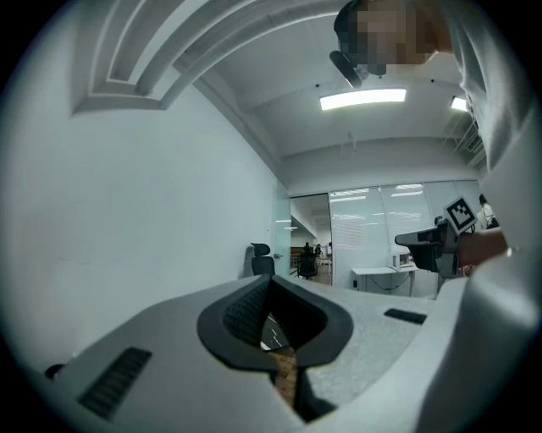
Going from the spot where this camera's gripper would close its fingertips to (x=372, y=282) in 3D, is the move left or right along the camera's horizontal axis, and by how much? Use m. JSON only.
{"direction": "right", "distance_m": 1.549}

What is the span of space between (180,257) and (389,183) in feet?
11.872

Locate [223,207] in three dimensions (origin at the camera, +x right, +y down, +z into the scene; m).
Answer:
(-0.478, -0.085, 1.206)

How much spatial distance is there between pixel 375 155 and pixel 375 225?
1.704 metres

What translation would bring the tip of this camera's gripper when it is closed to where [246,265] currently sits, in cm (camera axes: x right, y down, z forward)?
(-31.5, 52.8, 133.3)

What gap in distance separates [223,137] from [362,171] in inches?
113.21

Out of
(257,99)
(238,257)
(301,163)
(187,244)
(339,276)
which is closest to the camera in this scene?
(187,244)

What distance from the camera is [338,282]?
2.172 m

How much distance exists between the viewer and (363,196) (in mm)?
2387

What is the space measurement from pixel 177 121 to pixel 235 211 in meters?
1.010

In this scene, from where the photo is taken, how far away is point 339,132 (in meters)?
2.279

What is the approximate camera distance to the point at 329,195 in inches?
106.76

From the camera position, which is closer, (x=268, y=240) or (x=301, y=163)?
(x=268, y=240)

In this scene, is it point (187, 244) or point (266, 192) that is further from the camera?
point (266, 192)

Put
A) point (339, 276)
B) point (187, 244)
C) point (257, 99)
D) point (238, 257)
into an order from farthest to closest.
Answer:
point (339, 276)
point (257, 99)
point (238, 257)
point (187, 244)

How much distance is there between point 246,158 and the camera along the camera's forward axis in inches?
65.19

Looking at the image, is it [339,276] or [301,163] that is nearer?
[339,276]

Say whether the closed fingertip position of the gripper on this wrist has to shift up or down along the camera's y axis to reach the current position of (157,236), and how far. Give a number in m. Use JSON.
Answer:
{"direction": "down", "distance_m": 0.073}

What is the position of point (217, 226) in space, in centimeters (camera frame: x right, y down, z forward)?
(-50.3, 9.2, 112.0)

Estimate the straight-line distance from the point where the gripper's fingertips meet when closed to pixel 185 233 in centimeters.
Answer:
96.7

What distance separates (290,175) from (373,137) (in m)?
2.226

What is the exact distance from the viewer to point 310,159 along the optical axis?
305.3cm

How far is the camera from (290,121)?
2183 millimetres

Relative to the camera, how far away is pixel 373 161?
2.393m

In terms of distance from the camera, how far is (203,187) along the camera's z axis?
1009mm

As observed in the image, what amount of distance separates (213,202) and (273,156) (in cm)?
223.6

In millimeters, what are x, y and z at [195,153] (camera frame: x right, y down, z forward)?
(-649, -533, 923)
